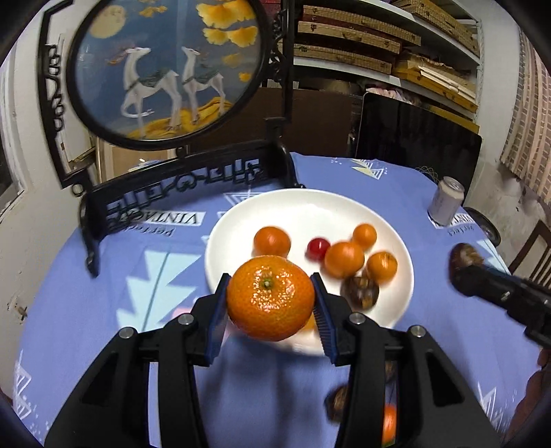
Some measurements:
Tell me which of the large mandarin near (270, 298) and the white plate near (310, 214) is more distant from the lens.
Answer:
The white plate
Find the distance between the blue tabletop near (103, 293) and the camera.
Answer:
8.0 inches
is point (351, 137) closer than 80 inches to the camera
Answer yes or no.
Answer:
Yes
